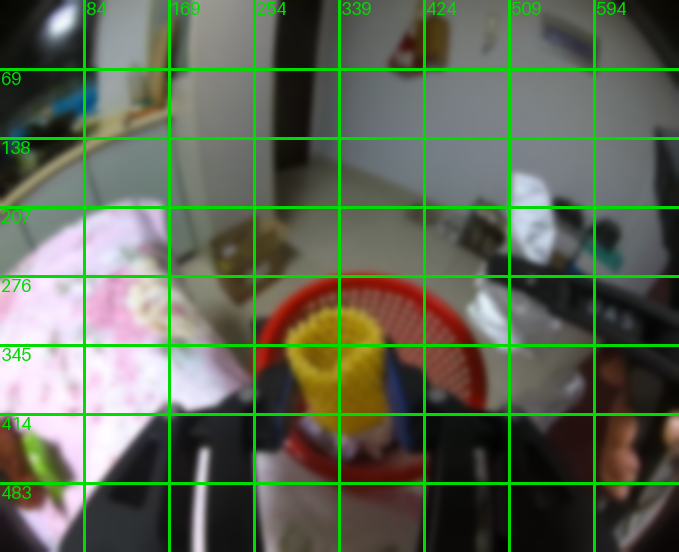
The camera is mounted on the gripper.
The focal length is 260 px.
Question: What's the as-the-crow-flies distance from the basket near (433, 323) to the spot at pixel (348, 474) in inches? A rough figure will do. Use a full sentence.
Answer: A straight line from the basket near (433, 323) to the spot at pixel (348, 474) would be 7 inches long.

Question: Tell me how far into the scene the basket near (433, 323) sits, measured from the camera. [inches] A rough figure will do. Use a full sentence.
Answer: From the viewpoint of this photo, the basket near (433, 323) is 11 inches away.

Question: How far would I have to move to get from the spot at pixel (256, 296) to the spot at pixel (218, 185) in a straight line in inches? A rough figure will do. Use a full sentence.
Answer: The actual distance between the spot at pixel (256, 296) and the spot at pixel (218, 185) is close to 20 inches.

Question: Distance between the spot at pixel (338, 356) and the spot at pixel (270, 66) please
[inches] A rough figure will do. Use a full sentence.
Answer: The direct distance between the spot at pixel (338, 356) and the spot at pixel (270, 66) works out to 40 inches.

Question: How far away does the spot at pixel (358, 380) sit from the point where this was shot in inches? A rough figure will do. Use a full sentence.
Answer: In camera coordinates, the spot at pixel (358, 380) has a depth of 4 inches.

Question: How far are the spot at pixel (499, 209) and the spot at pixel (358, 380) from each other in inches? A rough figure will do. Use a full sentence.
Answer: distance from the spot at pixel (499, 209) to the spot at pixel (358, 380) is roughly 71 inches

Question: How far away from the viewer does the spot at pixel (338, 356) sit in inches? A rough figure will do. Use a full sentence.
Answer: The camera is separated from the spot at pixel (338, 356) by 5 inches.

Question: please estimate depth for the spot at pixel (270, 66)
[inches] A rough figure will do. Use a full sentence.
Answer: The z-distance from the camera to the spot at pixel (270, 66) is 27 inches.

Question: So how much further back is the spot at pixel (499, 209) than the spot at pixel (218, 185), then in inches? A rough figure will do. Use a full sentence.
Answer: The depth offset of the spot at pixel (499, 209) relative to the spot at pixel (218, 185) is 24 inches.

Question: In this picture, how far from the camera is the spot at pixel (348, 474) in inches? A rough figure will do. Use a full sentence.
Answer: The spot at pixel (348, 474) appears at a camera distance of 6 inches.

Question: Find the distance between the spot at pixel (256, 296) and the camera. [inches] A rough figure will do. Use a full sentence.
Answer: Relative to the camera, the spot at pixel (256, 296) sits at a depth of 43 inches.

